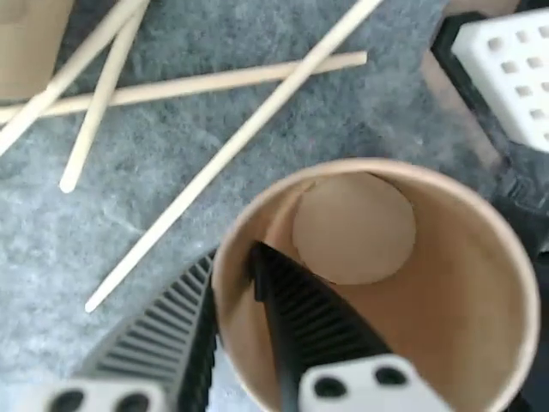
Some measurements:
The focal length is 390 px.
Is the brown paper cup @ (360, 233) less than 7 centimetres out from the lens? (Y/N)
N
Which one is more in the foreground, the spot at pixel (322, 69) or the spot at pixel (181, 340)? Reply in plain English.
The spot at pixel (181, 340), I think.
how much farther is the spot at pixel (112, 179) compared to the spot at pixel (319, 21)
No need to be exact. Reply in plain English.
3 centimetres, approximately.
Find the distance between the spot at pixel (235, 310) and the camera. No need to be exact. Reply in plain English.
Approximately 12 centimetres.
How far off is the spot at pixel (478, 294) from whoever took this picture? No need to be exact. Reply in plain English.
Approximately 12 centimetres.
Can you tell how far the spot at pixel (316, 286) is from the camera? No need to be exact. Reply in plain English.
Maybe 11 centimetres.
What's the spatial distance between the brown paper cup @ (360, 233) and the spot at pixel (235, 310)? No need to be exact. Reply in plain English.
I'd say 7 centimetres.
